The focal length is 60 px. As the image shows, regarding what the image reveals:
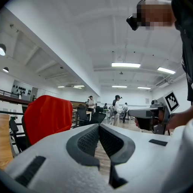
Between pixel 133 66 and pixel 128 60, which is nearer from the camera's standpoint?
pixel 133 66

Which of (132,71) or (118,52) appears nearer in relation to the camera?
(118,52)

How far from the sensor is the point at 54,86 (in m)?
6.020

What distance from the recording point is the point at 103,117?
1.617 meters

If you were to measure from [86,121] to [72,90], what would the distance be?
572.7 cm

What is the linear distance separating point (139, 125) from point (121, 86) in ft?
17.246

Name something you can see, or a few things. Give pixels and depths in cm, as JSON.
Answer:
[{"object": "red garment", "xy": [47, 117], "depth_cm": 30.0}]

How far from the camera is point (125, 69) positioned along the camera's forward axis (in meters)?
3.238

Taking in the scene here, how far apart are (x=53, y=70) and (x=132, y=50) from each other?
5.873 metres

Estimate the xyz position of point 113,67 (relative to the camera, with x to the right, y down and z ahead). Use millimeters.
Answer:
(1088, -1956, 3458)

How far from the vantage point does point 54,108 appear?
0.364m

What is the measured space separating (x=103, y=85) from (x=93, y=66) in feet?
8.808

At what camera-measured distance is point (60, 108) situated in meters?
0.418

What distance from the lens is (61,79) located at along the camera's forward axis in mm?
5463

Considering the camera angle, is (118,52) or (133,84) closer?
(118,52)

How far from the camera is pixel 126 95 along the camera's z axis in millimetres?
5426

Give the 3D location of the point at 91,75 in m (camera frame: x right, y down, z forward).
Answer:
(-0.308, -1.380, 3.536)

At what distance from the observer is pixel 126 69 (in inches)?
127.02
